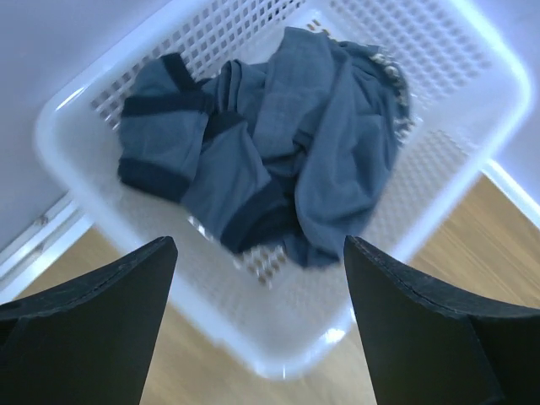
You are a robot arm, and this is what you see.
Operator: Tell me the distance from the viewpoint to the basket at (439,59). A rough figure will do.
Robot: 318 mm.
